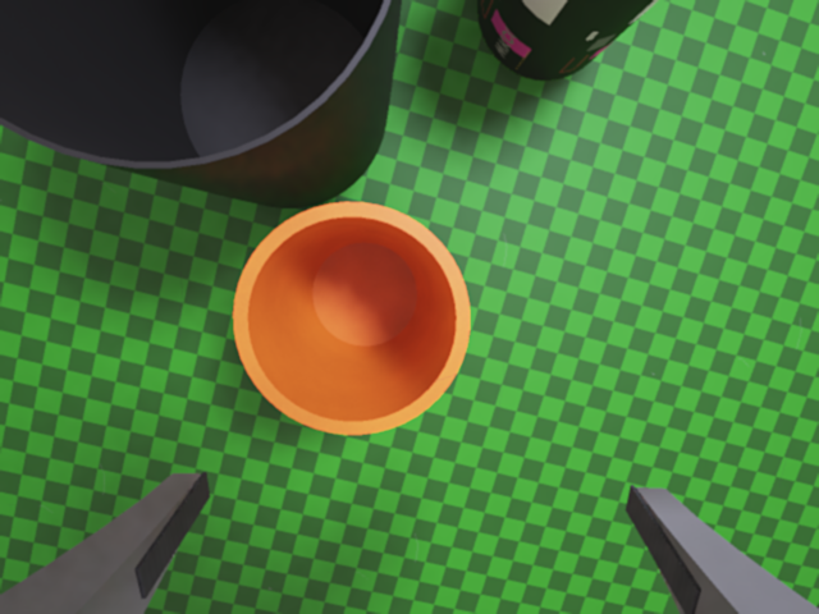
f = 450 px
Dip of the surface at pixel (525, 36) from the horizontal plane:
90°
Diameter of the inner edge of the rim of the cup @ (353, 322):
65 millimeters
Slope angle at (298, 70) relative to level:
0°
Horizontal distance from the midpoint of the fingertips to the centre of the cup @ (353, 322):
32 millimeters
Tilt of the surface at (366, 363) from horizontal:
83°
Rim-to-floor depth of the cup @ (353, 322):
84 millimeters
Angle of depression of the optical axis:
82°
